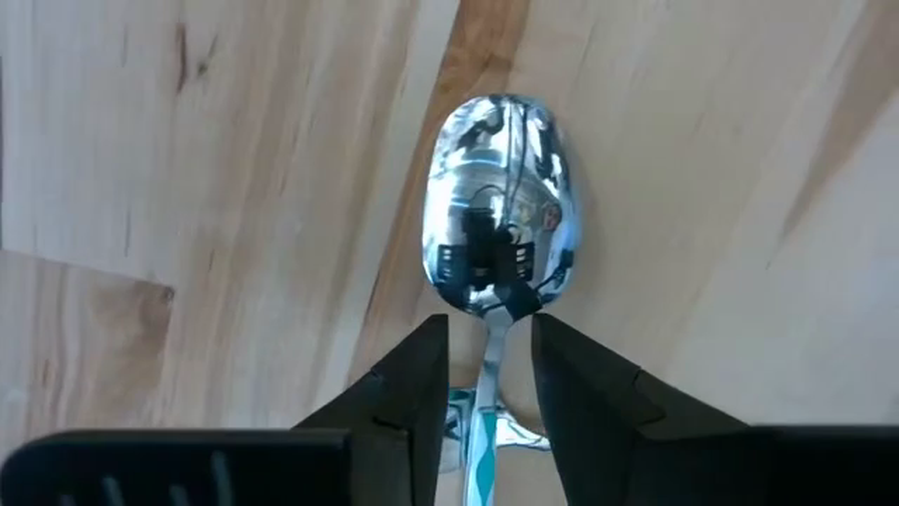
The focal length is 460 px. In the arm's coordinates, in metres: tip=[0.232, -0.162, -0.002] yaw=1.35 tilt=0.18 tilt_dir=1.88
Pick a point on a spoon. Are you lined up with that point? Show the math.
Spoon: pixel (500, 232)
Where the gripper would land: (494, 336)
Gap right in the picture ~ -0.002 m
Gap up in the picture ~ 0.027 m
Picture right, in the arm's axes = (cos(yaw), sin(yaw)) = (cos(1.35), sin(1.35)) = (0.219, 0.976)
Picture up, in the arm's axes = (-sin(yaw), cos(yaw)) = (-0.976, 0.219)
Move = gap right * picture right + gap up * picture up = -0.002 * (0.219, 0.976) + 0.027 * (-0.976, 0.219) = (-0.027, 0.004) m
New position = tip + move = (0.232, -0.162) + (-0.027, 0.004) = (0.205, -0.158) m
Length of the move = sqrt((-0.027)**2 + 0.004**2) = 0.027 m
Lined up (within 0.02 m)? 0.027 >= 0.02, so no
